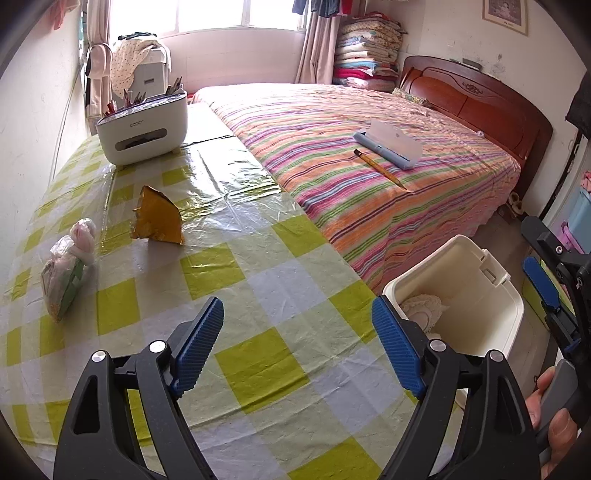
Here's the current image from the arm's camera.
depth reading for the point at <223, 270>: 21.8cm
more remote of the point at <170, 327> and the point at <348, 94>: the point at <348, 94>
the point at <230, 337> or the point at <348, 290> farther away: the point at <348, 290>
